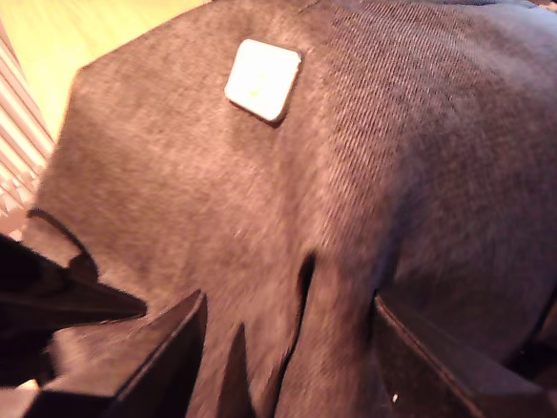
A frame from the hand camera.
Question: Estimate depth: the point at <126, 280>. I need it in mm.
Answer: Approx. 204 mm

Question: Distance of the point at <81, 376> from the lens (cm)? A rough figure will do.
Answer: Approx. 8 cm

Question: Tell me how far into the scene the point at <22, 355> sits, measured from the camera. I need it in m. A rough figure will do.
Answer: Approx. 0.19 m

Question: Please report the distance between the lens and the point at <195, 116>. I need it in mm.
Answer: Approx. 196 mm

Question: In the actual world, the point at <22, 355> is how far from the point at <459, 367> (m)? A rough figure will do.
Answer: Approx. 0.19 m

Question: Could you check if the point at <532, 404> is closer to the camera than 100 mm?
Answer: Yes

